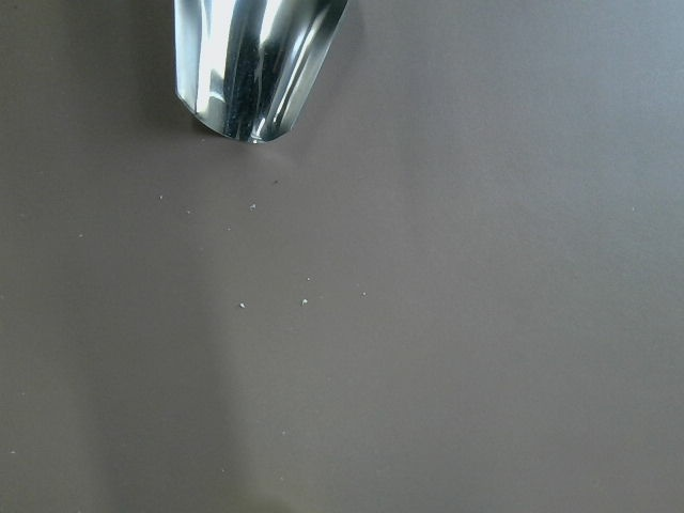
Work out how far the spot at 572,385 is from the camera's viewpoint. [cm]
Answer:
Roughly 33.5 centimeters.
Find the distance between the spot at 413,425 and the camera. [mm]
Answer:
Roughly 330 millimeters.
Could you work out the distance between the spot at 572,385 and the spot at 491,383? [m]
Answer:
Roughly 0.057 meters.
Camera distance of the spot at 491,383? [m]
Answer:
Roughly 0.331 meters.
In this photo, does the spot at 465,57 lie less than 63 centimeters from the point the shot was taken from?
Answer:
Yes.
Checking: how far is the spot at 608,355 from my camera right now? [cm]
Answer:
Roughly 33.5 centimeters.
